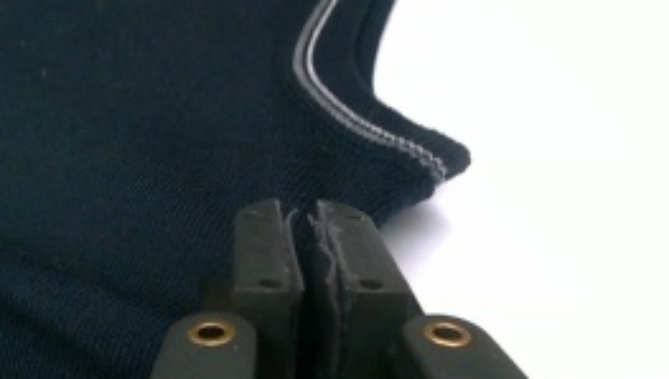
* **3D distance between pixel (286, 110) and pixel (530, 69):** 4.0 inches
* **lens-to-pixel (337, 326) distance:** 3.2 inches
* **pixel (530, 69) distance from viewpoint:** 9.1 inches
